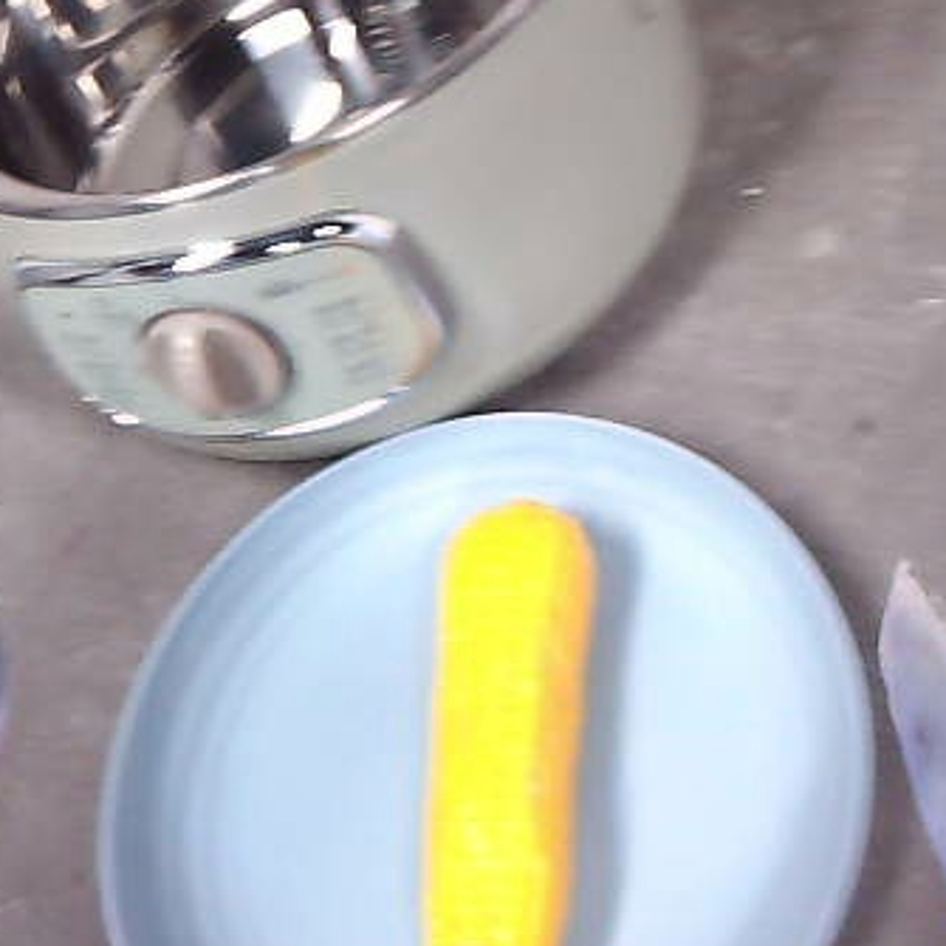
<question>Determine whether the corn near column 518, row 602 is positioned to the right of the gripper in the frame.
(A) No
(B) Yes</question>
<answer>B</answer>
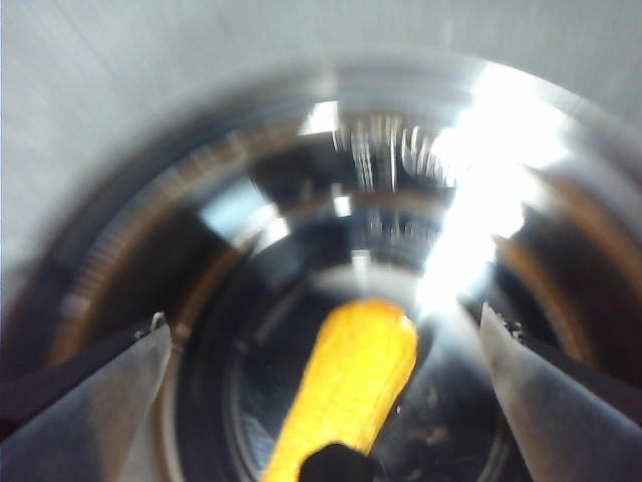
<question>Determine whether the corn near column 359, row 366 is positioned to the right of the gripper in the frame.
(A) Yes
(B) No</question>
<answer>A</answer>
